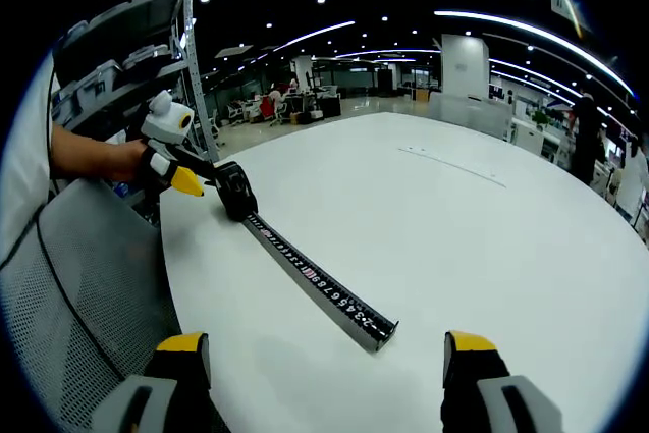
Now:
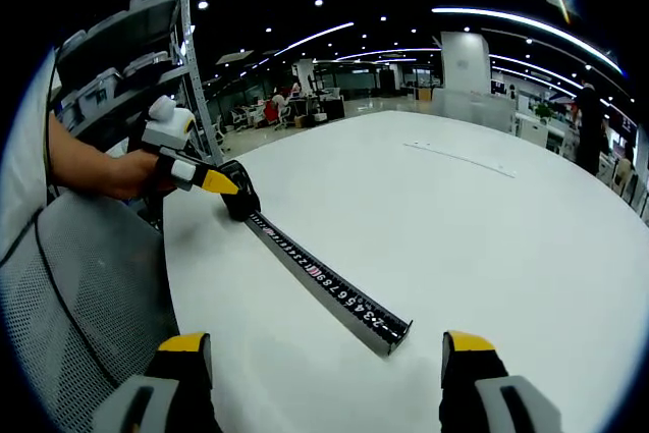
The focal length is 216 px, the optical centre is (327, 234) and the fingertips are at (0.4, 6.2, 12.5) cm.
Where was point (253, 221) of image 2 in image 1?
[250, 222]
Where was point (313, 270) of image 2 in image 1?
[308, 272]
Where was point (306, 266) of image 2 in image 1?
[302, 268]
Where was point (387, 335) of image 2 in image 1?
[376, 334]
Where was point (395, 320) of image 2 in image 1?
[382, 321]
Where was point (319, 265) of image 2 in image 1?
[314, 267]
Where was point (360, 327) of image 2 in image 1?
[351, 326]
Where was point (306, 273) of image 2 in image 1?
[302, 275]
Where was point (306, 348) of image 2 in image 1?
[302, 346]
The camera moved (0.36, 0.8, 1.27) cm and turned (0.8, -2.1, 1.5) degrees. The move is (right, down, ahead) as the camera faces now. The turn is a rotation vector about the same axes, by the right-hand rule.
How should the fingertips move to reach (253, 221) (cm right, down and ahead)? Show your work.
Same point in image 1: (250, 222)
Lens distortion: small
Corrected for the turn = (250, 222) rotated by (-0.8, 2.1, -1.5) degrees = (259, 227)
Parallax in x = 259 − 253 = 6 px, too small to triangulate
Depth by eye ≈ 28.6 cm
Right of the camera ≈ -10.3 cm
Down from the camera ≈ -1.8 cm
From the fingertips = (right, down, depth) − fingertips = (-10.3, -1.8, 28.6) − (0.4, 6.2, 12.5) = (-10.7, -8.0, 16.1) cm
Between the fingers? no
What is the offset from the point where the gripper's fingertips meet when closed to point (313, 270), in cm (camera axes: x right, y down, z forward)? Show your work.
Same point in image 1: (308, 272)
Lens distortion: small
Corrected for the turn = (308, 272) rotated by (-0.8, 2.1, -1.5) degrees = (317, 275)
Parallax in y = 275 − 270 = 5 px, too small to triangulate
Depth by eye ≈ 19.9 cm
Right of the camera = (x − centre x) × depth ÷ focal length = (313 − 327) × 19.9 ÷ 216 = -1.3 cm
Down from the camera = (y − centre y) × depth ÷ focal length = (270 − 234) × 19.9 ÷ 216 = 3.3 cm
From the fingertips = (right, down, depth) − fingertips = (-1.3, 3.3, 19.9) − (0.4, 6.2, 12.5) = (-1.7, -2.9, 7.4) cm
Between the fingers? no
